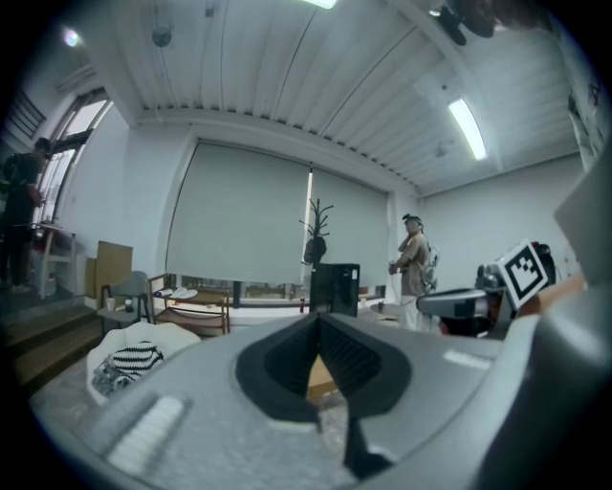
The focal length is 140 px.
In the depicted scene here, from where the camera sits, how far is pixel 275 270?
5.646 ft

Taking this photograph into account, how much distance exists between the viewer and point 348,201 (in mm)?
2237

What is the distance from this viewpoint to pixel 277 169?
1821mm

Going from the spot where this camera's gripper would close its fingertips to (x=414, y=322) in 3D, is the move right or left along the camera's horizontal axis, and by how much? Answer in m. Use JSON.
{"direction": "right", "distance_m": 1.036}

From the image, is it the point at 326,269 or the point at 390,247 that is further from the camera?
the point at 390,247

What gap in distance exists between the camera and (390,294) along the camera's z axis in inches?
94.03

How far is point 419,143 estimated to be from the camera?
1.582 m

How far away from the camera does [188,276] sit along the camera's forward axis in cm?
130.7

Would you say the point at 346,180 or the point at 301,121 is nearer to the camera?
the point at 301,121

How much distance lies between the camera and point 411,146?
169.5 cm

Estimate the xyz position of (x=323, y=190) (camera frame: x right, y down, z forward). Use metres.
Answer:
(0.181, -0.753, 2.073)

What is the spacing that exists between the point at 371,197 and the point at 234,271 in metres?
2.474

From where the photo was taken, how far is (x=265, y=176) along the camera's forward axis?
5.740 feet

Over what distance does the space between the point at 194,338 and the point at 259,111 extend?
2.445 metres

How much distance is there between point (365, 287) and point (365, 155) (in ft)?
7.289

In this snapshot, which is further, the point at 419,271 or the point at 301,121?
the point at 301,121

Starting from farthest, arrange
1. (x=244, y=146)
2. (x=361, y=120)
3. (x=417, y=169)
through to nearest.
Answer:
(x=417, y=169) → (x=244, y=146) → (x=361, y=120)

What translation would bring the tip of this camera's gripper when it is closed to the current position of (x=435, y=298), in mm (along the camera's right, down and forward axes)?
(174, 30, 56)

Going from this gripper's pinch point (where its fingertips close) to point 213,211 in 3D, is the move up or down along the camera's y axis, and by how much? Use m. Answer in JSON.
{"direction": "up", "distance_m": 0.397}

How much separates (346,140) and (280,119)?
0.976m

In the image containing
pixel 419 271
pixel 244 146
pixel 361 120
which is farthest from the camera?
pixel 244 146

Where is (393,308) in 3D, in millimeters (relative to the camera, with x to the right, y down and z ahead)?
(1129, 927, 1732)

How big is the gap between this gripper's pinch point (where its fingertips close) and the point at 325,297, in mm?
1418

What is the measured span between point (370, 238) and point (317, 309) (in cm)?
154.3

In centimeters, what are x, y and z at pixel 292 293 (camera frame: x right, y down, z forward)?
(-26.5, 71.2, 190.6)

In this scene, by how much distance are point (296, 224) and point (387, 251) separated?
1794 millimetres

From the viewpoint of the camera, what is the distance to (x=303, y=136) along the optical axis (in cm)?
169.3
